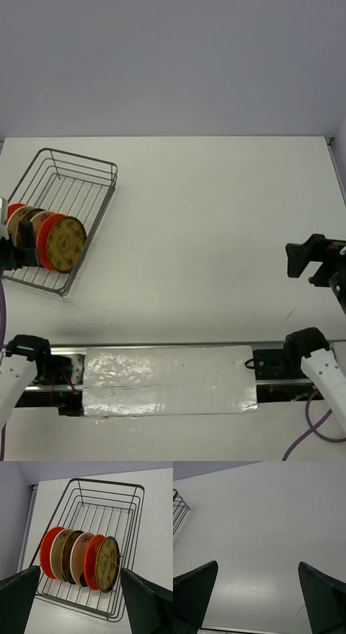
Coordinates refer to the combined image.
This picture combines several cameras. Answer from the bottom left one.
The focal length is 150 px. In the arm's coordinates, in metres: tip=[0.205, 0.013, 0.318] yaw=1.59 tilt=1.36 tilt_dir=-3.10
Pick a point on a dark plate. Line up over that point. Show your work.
Dark plate: pixel (107, 563)
Where the gripper would land: (94, 608)
Offset right in the image: about 0.039 m
Offset up in the image: about 0.106 m
Image right, in the arm's axes = (cos(yaw), sin(yaw)) = (cos(1.59), sin(1.59)) = (-0.019, 1.000)
Image up, in the arm's axes = (-sin(yaw), cos(yaw)) = (-1.000, -0.019)
Move = offset right * image right + offset up * image up = 0.039 * (-0.019, 1.000) + 0.106 * (-1.000, -0.019) = (-0.107, 0.037) m
Target = tip + move = (0.205, 0.013) + (-0.107, 0.037) = (0.098, 0.050) m
Length of the move = sqrt((-0.107)^2 + 0.037^2) = 0.113 m
Lined up to begin with (within 0.02 m)? 0.113 >= 0.02, so no
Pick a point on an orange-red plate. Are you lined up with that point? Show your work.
Orange-red plate: pixel (46, 555)
Where the gripper would land: (94, 608)
Offset right in the image: about -0.111 m
Offset up in the image: about 0.111 m
Image right, in the arm's axes = (cos(yaw), sin(yaw)) = (cos(1.59), sin(1.59)) = (-0.019, 1.000)
Image up, in the arm's axes = (-sin(yaw), cos(yaw)) = (-1.000, -0.019)
Move = offset right * image right + offset up * image up = -0.111 * (-0.019, 1.000) + 0.111 * (-1.000, -0.019) = (-0.109, -0.113) m
Target = tip + move = (0.205, 0.013) + (-0.109, -0.113) = (0.096, -0.100) m
Length of the move = sqrt((-0.109)^2 + (-0.113)^2) = 0.157 m
Lined up (within 0.02 m)? 0.157 >= 0.02, so no
